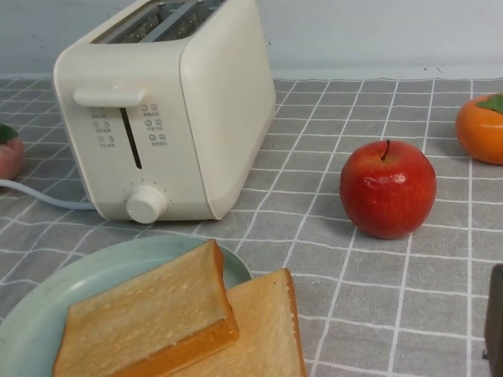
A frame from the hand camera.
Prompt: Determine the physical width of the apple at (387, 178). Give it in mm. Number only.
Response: 78

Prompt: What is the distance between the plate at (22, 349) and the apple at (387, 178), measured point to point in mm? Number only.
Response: 291

